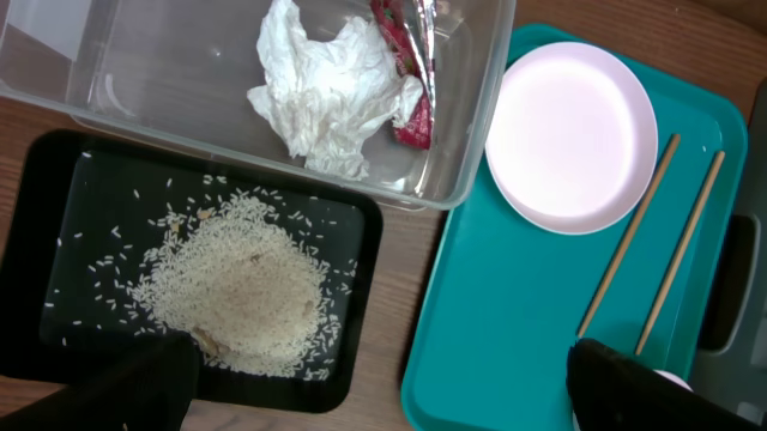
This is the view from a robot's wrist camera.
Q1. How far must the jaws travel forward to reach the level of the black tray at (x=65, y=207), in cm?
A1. 21.8 centimetres

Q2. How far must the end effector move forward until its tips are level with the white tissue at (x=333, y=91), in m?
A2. 0.270 metres

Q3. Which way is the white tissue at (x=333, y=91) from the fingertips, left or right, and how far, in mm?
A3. 43 millimetres left

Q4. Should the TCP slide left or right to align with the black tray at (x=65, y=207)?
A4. left

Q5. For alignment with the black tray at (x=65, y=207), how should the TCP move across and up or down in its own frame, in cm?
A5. 26.4 centimetres left, then 6.1 centimetres down

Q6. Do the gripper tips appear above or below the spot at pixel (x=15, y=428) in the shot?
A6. above

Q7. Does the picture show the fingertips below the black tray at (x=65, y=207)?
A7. yes

